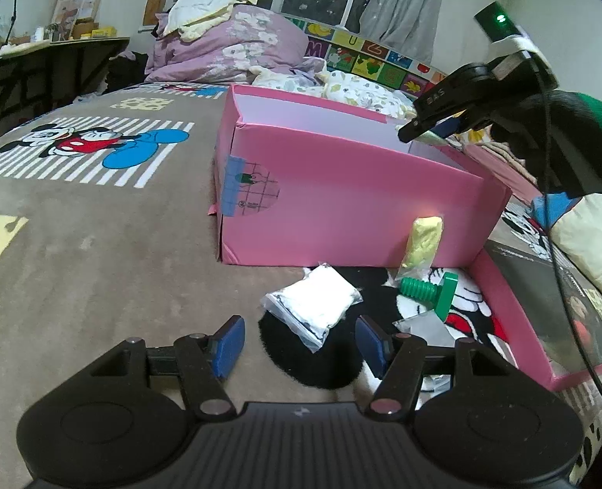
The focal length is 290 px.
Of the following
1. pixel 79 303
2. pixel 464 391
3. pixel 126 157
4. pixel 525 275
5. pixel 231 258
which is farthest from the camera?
pixel 126 157

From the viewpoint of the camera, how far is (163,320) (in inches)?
6.33

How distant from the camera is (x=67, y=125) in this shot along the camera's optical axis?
0.40 metres

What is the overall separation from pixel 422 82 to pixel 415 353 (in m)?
2.05

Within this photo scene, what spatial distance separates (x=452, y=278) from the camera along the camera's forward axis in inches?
8.54

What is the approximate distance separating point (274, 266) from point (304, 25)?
5.583ft

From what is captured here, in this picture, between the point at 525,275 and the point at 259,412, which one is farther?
the point at 525,275

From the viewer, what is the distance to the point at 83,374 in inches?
2.38

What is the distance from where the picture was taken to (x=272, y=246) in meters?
0.22

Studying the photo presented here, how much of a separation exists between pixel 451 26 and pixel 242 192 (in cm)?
219.3

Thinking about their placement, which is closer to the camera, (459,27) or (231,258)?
(231,258)

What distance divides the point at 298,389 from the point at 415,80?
6.616 ft

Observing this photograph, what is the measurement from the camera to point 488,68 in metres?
0.18

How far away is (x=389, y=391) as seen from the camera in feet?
0.21

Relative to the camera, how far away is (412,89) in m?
1.65

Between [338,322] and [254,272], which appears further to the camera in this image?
[254,272]

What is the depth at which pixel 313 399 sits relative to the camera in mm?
148

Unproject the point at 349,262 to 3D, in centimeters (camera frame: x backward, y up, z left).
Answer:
(-25.0, -1.6, -4.2)

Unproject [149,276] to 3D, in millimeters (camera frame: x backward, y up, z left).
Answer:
(-186, -22, 108)

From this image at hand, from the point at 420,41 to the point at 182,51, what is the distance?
1.44m

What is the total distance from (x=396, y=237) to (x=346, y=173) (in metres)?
0.09

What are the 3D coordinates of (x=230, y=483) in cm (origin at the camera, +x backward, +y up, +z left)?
(-3.6, -4.1, 1.2)

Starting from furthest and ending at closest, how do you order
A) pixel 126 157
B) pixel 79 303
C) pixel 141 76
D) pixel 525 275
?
pixel 141 76 → pixel 126 157 → pixel 525 275 → pixel 79 303
